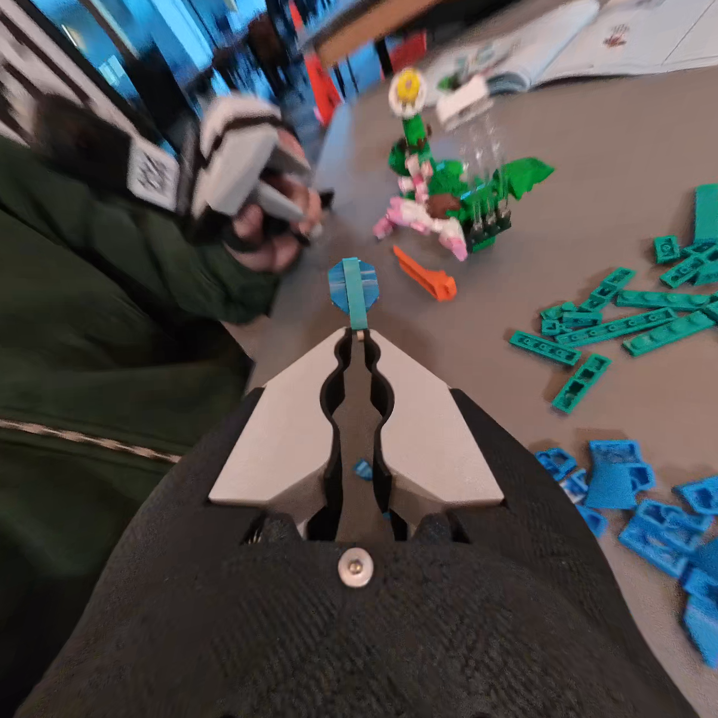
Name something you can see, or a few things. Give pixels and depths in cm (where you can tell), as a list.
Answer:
- orange brick separator (425, 278): 20.5 cm
- grey bench (447, 369): 18.0 cm
- open instruction booklet (563, 50): 28.7 cm
- partly built model (439, 186)
- small lego assembly (352, 289): 14.3 cm

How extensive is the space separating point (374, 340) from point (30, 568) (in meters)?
0.242

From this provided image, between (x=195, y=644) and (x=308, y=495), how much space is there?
1.19 inches

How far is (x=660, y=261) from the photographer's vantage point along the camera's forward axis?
153mm

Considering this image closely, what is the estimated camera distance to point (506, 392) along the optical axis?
6.21 inches

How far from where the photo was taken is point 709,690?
0.088 m

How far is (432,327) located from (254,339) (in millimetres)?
206

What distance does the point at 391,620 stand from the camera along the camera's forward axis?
0.044m

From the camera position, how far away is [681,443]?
11.8cm

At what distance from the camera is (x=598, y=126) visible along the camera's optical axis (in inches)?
8.90

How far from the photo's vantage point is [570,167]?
0.715 feet

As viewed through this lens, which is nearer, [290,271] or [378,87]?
[290,271]

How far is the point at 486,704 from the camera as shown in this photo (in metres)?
0.038

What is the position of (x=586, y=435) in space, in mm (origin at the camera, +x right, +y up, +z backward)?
(100, -34, -133)

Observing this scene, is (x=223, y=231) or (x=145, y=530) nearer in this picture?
(x=145, y=530)

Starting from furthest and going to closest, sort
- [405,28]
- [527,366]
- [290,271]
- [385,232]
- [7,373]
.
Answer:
1. [405,28]
2. [290,271]
3. [385,232]
4. [7,373]
5. [527,366]

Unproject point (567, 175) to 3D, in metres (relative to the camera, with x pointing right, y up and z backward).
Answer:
(0.149, 0.130, -0.215)

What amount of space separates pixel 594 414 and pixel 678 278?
81mm
